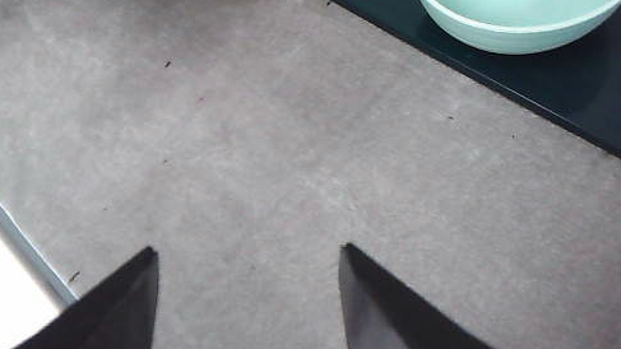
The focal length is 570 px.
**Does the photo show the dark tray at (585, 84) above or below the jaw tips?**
above

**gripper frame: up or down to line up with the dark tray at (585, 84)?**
down

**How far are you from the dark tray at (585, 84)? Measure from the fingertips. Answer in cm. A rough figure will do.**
roughly 27 centimeters

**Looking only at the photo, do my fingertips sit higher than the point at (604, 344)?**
yes

